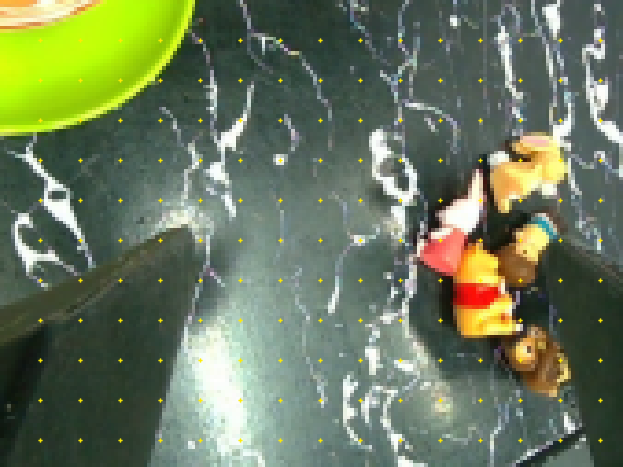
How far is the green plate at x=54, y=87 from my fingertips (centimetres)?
16.7
